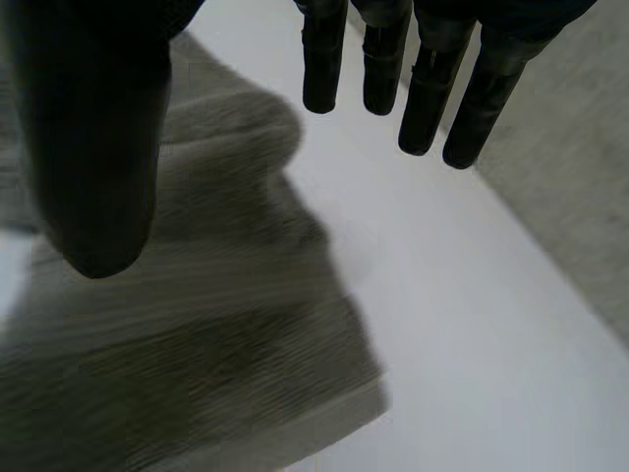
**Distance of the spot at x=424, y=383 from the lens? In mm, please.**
282 mm

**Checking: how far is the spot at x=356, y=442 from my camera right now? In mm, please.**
222 mm

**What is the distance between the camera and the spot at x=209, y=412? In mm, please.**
191 mm

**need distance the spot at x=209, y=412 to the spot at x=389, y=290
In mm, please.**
180 mm

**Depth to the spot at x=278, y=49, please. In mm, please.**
473 mm

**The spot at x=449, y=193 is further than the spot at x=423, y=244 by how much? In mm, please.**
133 mm

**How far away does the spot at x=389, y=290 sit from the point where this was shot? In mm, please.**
322 mm

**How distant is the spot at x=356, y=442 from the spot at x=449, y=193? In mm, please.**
393 mm

